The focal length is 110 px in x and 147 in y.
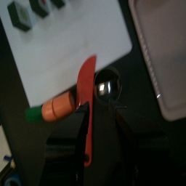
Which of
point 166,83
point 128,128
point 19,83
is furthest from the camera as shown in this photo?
point 19,83

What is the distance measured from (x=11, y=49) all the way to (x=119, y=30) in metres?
0.283

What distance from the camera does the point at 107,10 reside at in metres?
0.261

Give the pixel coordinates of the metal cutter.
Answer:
(107, 86)

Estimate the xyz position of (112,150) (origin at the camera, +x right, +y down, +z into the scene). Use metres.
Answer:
(0.044, 0.101, 0.270)

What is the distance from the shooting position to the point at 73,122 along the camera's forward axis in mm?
93

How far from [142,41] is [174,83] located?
3.75 inches

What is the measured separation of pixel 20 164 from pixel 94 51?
0.302 metres

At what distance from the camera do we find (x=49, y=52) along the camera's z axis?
28.6 cm

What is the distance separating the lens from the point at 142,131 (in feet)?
0.248

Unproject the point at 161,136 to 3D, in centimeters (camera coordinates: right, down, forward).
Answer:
(4.3, 2.1, 7.2)

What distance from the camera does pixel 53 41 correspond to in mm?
284

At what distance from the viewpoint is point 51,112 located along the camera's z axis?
260mm

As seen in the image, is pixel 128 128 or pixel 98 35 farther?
pixel 98 35

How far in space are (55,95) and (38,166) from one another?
0.151m

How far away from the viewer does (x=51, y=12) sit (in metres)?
0.282

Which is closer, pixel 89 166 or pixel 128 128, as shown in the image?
pixel 128 128

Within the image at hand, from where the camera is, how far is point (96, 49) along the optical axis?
0.267 meters

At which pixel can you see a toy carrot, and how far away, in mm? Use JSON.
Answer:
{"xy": [55, 110], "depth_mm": 258}

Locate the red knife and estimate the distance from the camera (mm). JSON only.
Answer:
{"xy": [86, 98], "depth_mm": 271}
